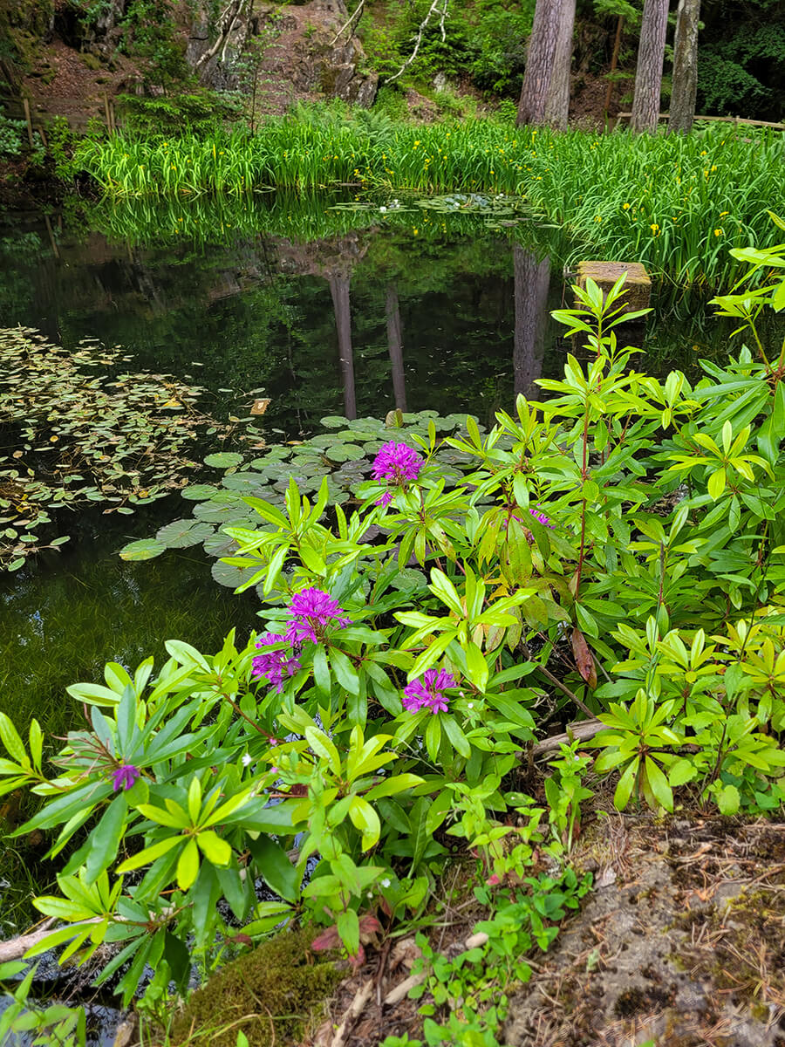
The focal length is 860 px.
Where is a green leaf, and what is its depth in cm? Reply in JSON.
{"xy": [105, 838], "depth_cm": 120.5}
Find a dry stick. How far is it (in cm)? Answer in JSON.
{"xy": [567, 736], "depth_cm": 157.7}
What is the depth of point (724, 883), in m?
1.291
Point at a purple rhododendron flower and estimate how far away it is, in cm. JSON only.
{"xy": [313, 617], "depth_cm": 147.2}
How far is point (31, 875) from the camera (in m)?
1.716
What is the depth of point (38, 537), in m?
2.729
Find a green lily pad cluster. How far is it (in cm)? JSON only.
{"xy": [274, 476], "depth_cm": 295.7}
